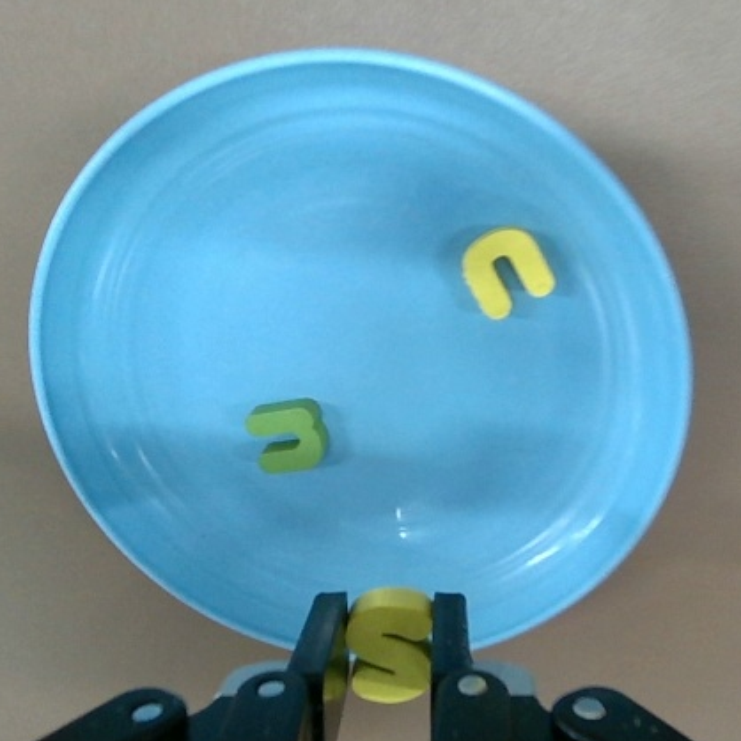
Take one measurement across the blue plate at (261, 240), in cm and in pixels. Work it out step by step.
Real size ≈ 19.1 cm
Opposite edges: (31, 347), (688, 347)
Apparent size = 688 - 31 = 657 px
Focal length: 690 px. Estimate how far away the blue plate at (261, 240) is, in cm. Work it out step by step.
Depth = focal length × real size / apparent size = 690 × 19.1 / 657 = 20.1 cm
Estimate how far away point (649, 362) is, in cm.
20.3
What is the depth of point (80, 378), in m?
0.214
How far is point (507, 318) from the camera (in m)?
0.215
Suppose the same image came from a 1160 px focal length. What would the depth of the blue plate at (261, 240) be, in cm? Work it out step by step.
Depth = focal length × real size / apparent size = 1160 × 19.1 / 657 = 33.7 cm
